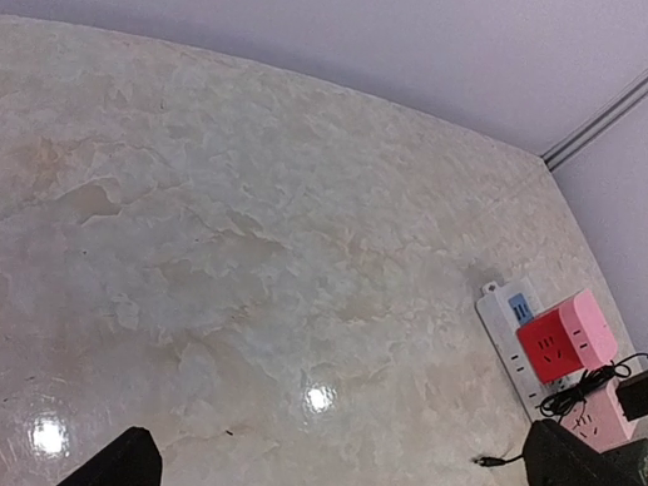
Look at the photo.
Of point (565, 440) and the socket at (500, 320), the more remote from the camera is the socket at (500, 320).
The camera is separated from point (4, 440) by one hundred sixty-three millimetres.
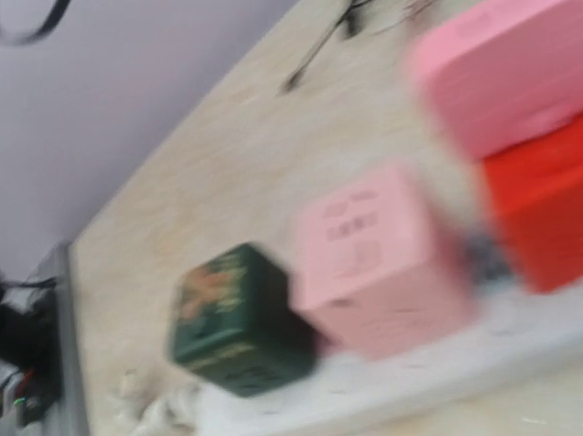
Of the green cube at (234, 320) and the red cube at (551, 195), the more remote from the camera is the green cube.
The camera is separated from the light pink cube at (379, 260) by one hundred ninety-four millimetres.
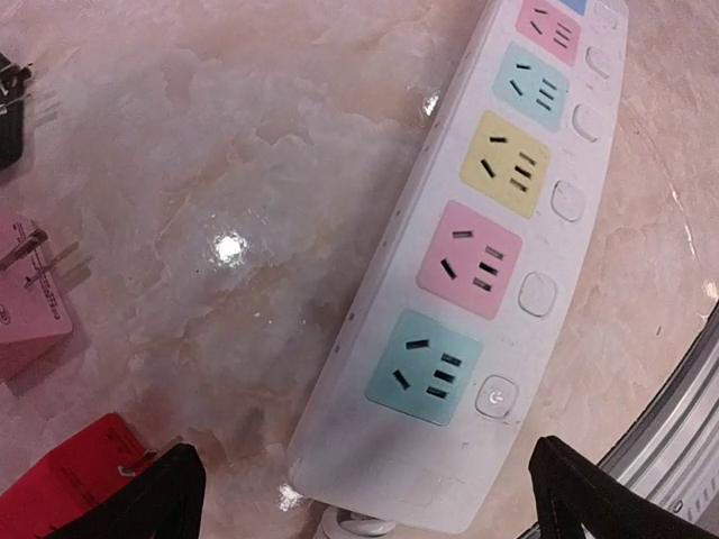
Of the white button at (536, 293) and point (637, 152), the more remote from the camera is point (637, 152).
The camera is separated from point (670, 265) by one hundred ninety millimetres.
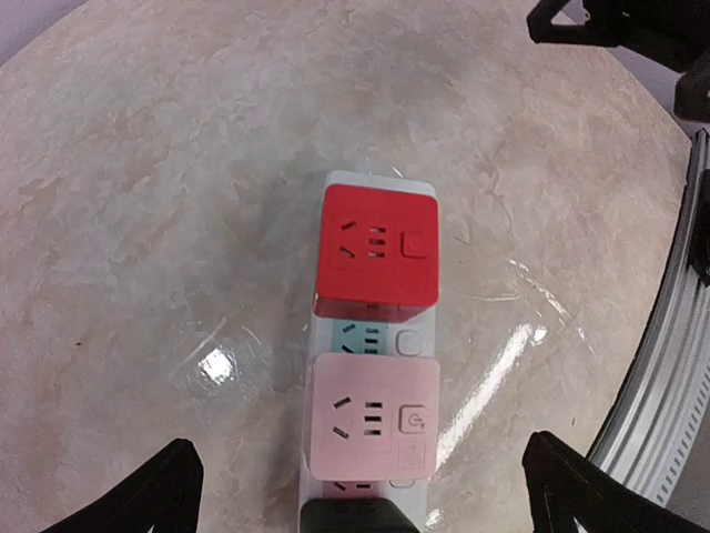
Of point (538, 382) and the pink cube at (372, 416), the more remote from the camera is point (538, 382).
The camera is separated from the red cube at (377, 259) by one hundred eighty-five millimetres.
